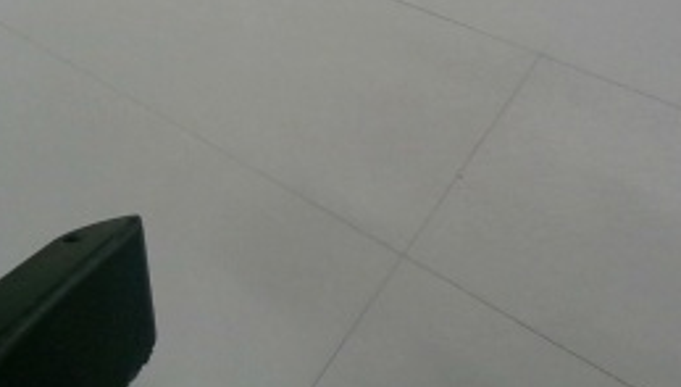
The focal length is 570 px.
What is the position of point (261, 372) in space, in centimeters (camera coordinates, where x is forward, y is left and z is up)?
(17.5, 2.4, -5.5)

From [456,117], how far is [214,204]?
0.301 ft

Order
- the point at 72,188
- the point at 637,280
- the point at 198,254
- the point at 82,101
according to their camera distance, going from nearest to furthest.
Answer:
the point at 637,280 < the point at 198,254 < the point at 72,188 < the point at 82,101

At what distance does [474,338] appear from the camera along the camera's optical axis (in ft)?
0.543

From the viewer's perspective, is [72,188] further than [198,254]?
Yes

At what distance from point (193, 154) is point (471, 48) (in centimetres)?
11.3

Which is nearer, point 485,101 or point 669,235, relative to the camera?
point 669,235

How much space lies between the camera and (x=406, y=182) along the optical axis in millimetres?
195

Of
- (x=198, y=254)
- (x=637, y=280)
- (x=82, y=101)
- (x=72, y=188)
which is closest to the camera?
(x=637, y=280)

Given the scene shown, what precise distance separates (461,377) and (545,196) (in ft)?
0.210

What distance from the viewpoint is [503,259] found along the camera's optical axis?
0.174 metres

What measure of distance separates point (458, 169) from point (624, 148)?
0.054 m

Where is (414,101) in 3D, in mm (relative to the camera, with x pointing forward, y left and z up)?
(209, -27, 34)

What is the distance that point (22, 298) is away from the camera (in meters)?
0.067

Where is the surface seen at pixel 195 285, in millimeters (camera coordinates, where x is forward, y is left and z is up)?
(194, 48, -31)

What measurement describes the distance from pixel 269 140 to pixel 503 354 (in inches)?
4.43

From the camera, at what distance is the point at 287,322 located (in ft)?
0.593

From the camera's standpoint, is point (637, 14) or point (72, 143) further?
point (72, 143)

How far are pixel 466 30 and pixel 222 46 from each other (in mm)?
101

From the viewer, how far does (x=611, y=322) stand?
0.521ft

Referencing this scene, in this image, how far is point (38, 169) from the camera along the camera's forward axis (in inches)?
9.19

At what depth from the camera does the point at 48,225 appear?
8.62 inches

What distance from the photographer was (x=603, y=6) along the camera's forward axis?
211mm
